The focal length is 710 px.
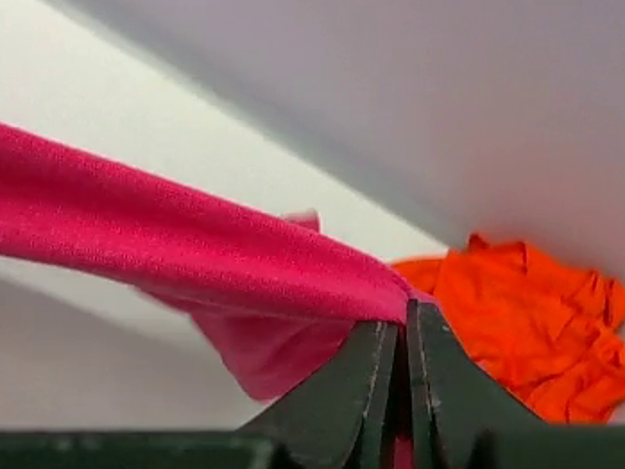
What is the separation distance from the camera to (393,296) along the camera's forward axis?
146 millimetres

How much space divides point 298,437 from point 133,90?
0.687 m

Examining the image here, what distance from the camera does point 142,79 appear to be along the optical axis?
73.4 centimetres

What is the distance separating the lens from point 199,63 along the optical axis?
751 mm

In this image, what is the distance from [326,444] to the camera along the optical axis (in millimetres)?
75

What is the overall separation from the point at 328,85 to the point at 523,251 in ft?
0.897

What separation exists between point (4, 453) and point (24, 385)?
0.566 meters

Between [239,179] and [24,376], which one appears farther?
[239,179]

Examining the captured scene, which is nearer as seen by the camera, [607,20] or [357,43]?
[607,20]

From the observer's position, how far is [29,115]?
665 millimetres

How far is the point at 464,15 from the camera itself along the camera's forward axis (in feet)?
1.941

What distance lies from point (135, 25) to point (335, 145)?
239mm

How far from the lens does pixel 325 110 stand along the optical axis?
73.7 centimetres

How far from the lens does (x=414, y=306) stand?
136 mm

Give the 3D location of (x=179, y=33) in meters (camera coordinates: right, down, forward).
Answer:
(-0.133, -0.204, 0.731)

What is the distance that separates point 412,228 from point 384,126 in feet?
0.407

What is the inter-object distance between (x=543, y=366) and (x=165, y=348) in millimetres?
373

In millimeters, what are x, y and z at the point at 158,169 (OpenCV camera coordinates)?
(-144, -62, 692)

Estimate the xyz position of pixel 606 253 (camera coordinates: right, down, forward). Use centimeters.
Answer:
(32.4, 2.1, 74.7)

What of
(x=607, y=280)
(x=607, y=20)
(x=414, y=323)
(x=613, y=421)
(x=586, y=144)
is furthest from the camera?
(x=607, y=280)

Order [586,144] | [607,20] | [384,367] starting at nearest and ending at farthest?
[384,367], [607,20], [586,144]

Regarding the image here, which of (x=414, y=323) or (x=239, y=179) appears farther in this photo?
(x=239, y=179)

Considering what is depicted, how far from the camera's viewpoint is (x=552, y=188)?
70.4cm
